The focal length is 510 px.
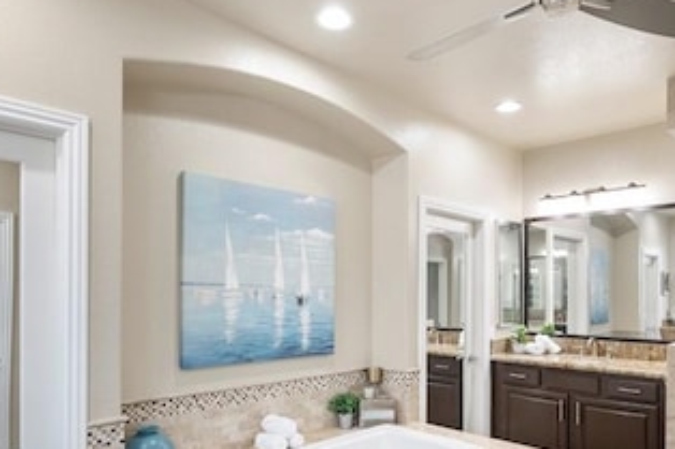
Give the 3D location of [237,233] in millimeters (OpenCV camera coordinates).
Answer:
(-543, 80, 3002)

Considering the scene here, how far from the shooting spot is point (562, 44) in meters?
2.82

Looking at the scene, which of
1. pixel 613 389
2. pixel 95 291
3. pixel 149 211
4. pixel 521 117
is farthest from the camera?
pixel 521 117

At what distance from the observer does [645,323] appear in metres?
3.92

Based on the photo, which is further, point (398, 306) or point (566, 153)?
point (566, 153)

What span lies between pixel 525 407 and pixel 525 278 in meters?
1.25

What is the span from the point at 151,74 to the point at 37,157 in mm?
732

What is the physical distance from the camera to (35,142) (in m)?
2.21

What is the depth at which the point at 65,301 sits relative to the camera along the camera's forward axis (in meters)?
2.12

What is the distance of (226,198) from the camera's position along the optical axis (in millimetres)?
2981

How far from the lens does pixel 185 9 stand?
8.74 feet

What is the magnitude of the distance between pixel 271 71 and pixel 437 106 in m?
1.37

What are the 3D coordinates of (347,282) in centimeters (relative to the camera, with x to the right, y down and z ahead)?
(9, 44, 357)

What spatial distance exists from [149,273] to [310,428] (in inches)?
55.9

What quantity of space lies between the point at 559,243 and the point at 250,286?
2.87 metres

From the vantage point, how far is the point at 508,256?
179 inches

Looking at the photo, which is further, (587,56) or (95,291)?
(587,56)

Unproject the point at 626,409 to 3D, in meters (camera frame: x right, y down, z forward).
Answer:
(2.04, 1.30, 3.24)

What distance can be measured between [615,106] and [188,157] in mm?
2960

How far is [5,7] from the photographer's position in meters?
2.15

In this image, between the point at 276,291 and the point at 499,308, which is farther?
the point at 499,308

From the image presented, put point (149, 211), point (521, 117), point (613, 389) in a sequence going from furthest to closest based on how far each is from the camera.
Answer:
point (521, 117) > point (613, 389) > point (149, 211)

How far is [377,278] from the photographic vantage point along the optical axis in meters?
3.69
